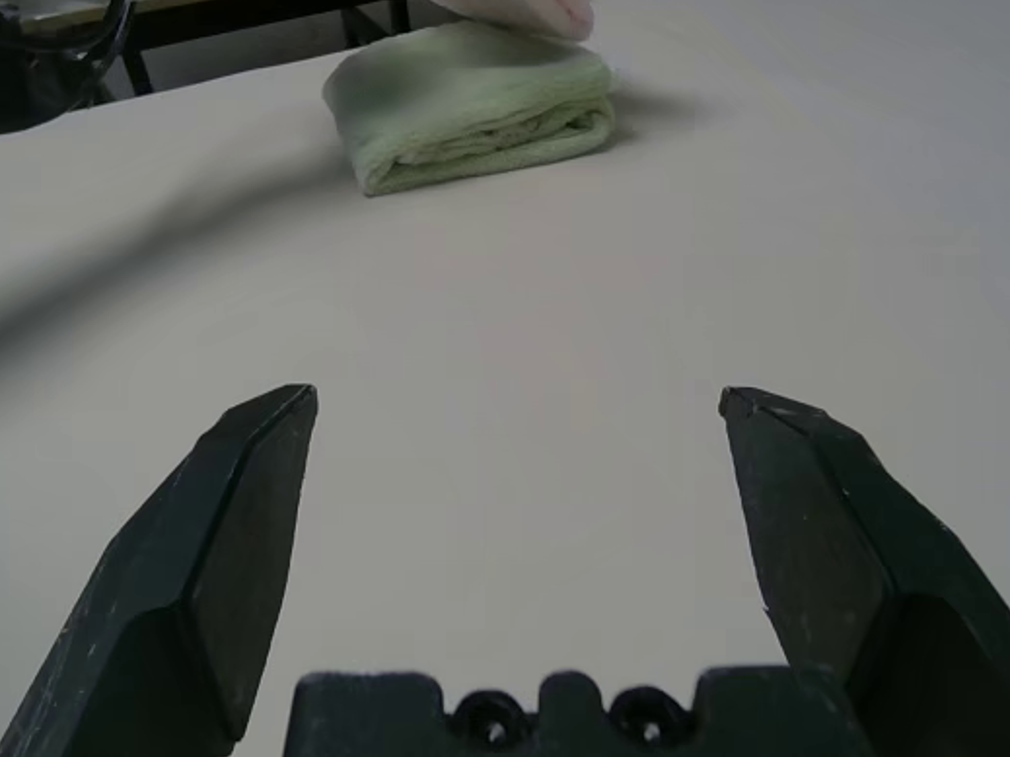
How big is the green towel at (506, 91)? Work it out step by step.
Real size ≈ 17.2 cm
Endpoints: (338, 124), (609, 72)
Size in the image = √((609 - 338)² + (124 - 72)²) = 276 px
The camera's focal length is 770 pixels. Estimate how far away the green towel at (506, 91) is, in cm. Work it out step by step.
Distance from the camera = focal length · real size / size in the image = 770 · 17.2 / 276 = 48.0 cm
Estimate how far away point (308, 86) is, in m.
0.636
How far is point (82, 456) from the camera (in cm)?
30.7
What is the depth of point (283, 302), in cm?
38.2
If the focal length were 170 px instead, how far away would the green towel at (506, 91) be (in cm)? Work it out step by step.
Distance from the camera = focal length · real size / size in the image = 170 · 17.2 / 276 = 10.6 cm
